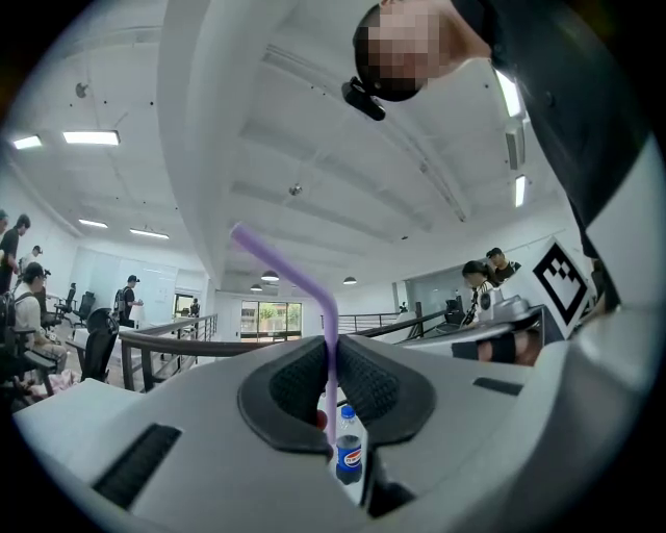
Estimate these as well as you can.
Input: Is it the case that pixel x=439, y=169 lies farther from the camera than pixel x=346, y=280? Format: JSON
Output: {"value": false}
Input: depth of pixel x=186, y=298
Use m. Format: JSON
Output: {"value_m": 3.64}
Input: Looking at this photo, what's the depth of pixel x=426, y=171, in m? Format: JSON
Output: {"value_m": 2.33}
Input: Would you say pixel x=240, y=212 or pixel x=457, y=162 is farther from the camera? Format: JSON
Output: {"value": "pixel x=240, y=212"}
Input: Let me know the depth of pixel x=431, y=161. Use m. Format: JSON
Output: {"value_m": 2.13}
Input: Give me the direct distance from pixel x=240, y=212 to pixel x=186, y=298. Use m. Format: JSON
Output: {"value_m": 3.11}
